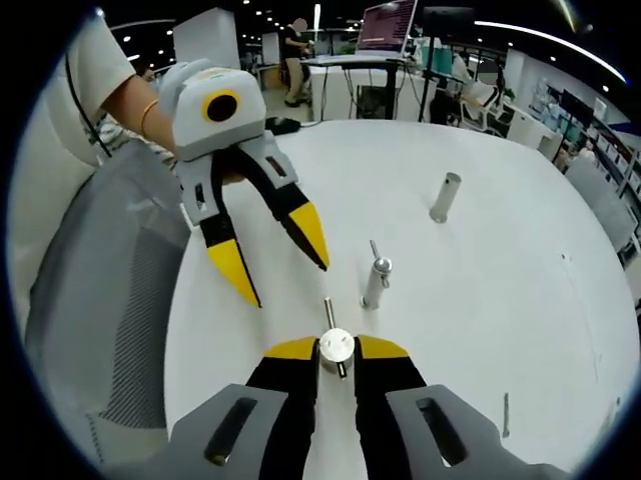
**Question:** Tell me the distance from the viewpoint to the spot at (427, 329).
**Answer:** 6.5 in

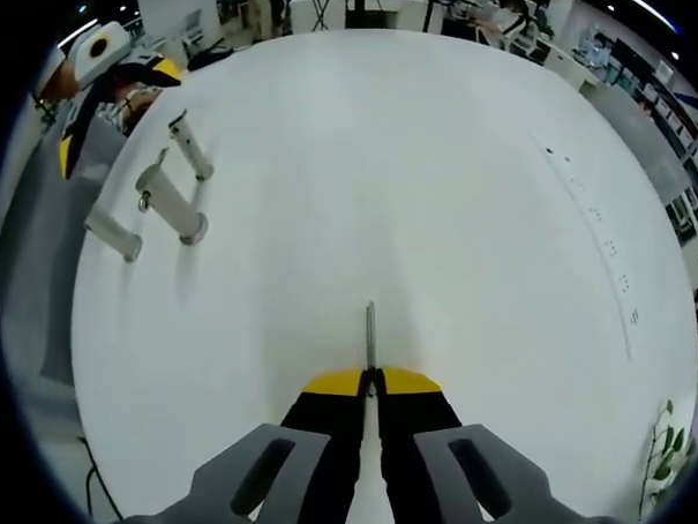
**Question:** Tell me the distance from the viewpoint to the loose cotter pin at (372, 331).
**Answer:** 5.1 in

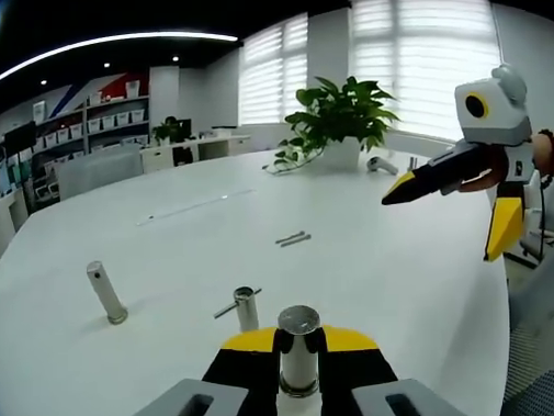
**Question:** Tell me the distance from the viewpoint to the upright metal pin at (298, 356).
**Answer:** 3.8 in

